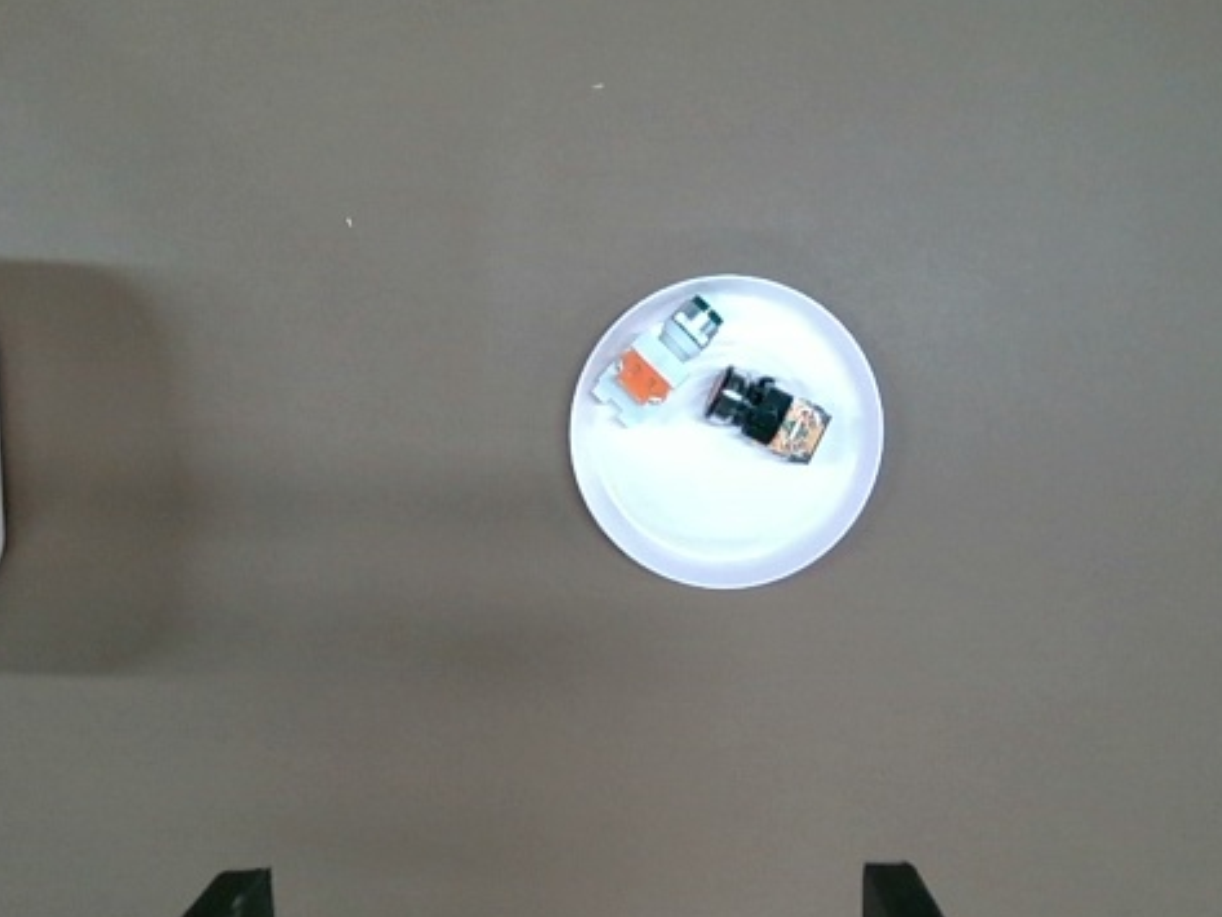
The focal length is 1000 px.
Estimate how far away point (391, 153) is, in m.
0.588
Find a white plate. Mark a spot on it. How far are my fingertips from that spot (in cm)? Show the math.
Where the fingertips would meet: pixel (567, 884), depth ≈ 16.4 cm
White plate: pixel (698, 504), depth ≈ 61.1 cm
Ahead = object depth − fingertip depth = 61.1 − 16.4 = 44.7 cm
Right of the fingertips ≈ 5.0 cm
Down from the fingertips ≈ -6.9 cm
Distance = √(ahead² + right² + down²) = √(44.7² + 5.0² + (-6.9)²) = 45.5 cm
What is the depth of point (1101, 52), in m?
0.569
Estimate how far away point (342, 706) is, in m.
0.637
